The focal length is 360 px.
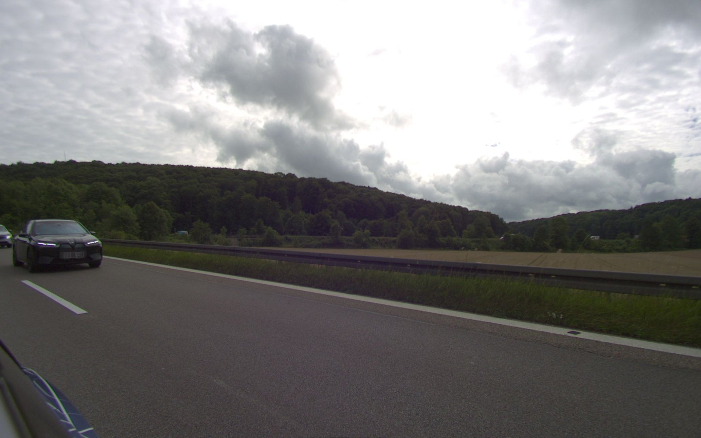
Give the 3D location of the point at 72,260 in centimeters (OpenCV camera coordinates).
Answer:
(-1079, 164, 1443)

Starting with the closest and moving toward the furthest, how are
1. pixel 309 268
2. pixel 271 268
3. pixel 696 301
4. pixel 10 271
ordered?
pixel 696 301
pixel 309 268
pixel 271 268
pixel 10 271

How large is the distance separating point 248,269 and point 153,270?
4.23m

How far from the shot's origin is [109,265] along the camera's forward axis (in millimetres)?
14204

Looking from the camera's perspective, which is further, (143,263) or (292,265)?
(143,263)

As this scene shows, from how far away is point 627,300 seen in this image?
16.7ft

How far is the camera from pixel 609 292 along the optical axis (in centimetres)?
530

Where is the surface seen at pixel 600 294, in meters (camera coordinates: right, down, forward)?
(3.68, 1.07, 5.25)

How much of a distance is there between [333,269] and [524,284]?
4.42 m

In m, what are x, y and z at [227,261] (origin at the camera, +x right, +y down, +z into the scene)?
(-3.64, 1.32, 11.29)

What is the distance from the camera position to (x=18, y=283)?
9676mm

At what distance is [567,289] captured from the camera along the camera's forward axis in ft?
18.1

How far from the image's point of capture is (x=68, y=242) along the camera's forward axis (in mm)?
14227

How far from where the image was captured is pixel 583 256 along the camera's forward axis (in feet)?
18.2

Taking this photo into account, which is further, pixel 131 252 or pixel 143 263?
pixel 131 252

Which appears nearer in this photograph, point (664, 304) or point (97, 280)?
point (664, 304)

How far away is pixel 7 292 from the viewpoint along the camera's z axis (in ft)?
27.8

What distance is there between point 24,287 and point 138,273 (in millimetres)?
2781

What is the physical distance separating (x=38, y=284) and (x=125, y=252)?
779cm

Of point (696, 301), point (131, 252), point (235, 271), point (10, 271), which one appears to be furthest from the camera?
point (131, 252)

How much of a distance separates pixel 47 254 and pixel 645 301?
17.4 metres

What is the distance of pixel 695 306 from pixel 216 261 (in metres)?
11.0

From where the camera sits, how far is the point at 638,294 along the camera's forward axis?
5.06 metres
